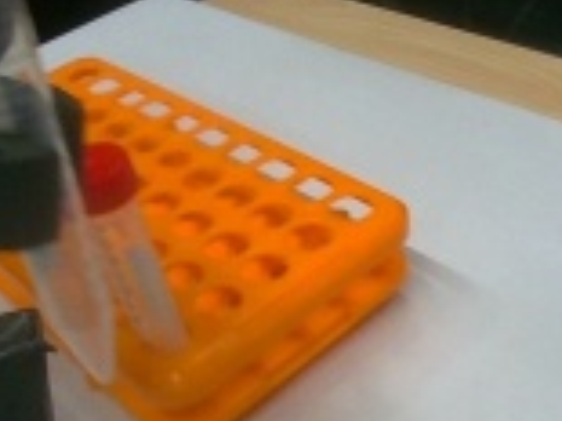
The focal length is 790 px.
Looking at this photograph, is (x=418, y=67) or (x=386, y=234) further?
(x=418, y=67)

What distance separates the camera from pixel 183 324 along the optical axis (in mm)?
264

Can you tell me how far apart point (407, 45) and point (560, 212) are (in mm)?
239

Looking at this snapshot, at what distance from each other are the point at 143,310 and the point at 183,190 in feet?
0.318

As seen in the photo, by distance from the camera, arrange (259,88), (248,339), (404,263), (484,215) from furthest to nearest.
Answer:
(259,88)
(484,215)
(404,263)
(248,339)

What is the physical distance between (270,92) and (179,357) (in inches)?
10.60

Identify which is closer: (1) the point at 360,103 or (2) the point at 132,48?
(1) the point at 360,103

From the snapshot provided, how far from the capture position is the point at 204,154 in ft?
1.177

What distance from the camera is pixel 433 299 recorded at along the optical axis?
329mm

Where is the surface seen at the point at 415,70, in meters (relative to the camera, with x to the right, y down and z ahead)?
(0.091, -0.093, 0.534)

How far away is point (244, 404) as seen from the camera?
0.278 meters

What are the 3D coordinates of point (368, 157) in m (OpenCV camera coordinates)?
(0.047, -0.028, 0.425)

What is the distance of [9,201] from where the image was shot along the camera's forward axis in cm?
15.8

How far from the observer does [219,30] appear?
58.4 cm

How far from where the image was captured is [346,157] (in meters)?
0.428

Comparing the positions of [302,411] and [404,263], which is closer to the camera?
[302,411]

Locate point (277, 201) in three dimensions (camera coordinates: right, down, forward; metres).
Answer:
(-0.001, -0.003, 0.321)

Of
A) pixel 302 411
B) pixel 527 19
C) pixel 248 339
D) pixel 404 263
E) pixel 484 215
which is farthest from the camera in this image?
pixel 527 19

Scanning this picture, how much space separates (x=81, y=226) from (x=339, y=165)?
263mm

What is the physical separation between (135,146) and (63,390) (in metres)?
0.119

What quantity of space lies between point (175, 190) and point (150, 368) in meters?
0.102

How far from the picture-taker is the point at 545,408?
0.274 m

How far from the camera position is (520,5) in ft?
5.190
